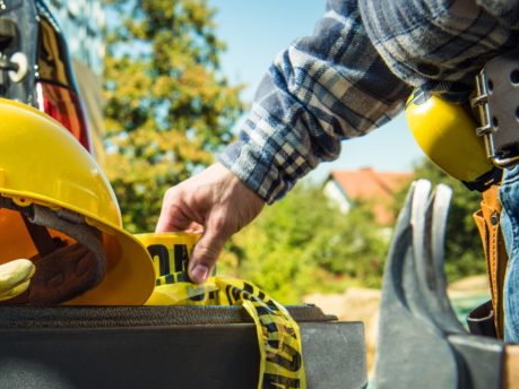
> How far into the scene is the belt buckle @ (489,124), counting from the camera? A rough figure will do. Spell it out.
eight hundred thirty-nine millimetres
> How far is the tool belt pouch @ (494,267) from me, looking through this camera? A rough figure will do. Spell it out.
nine hundred ninety-nine millimetres
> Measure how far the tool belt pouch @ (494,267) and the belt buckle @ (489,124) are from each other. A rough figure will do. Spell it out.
one hundred ninety-six millimetres
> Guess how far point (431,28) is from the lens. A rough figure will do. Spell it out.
eight hundred fifteen millimetres
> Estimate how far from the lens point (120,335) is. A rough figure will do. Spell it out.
eight hundred fifty-four millimetres
